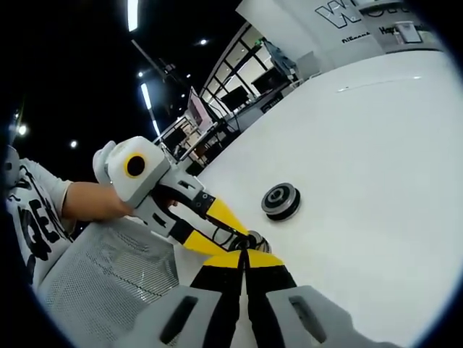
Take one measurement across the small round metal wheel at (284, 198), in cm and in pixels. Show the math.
Actual size ≈ 4.1 cm
Edges: (268, 216), (295, 188)
Size in the image = sqrt((295 - 268)^2 + (216 - 188)^2) = 39 px
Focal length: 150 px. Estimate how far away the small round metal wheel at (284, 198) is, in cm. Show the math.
Depth = focal length * actual size / size in the image = 150 * 4.1 / 39 = 15.8 cm
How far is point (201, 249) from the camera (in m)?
0.13
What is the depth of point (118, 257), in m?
0.17
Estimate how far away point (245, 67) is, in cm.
309.4
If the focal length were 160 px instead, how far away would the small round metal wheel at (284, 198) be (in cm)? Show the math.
Depth = focal length * actual size / size in the image = 160 * 4.1 / 39 = 16.8 cm
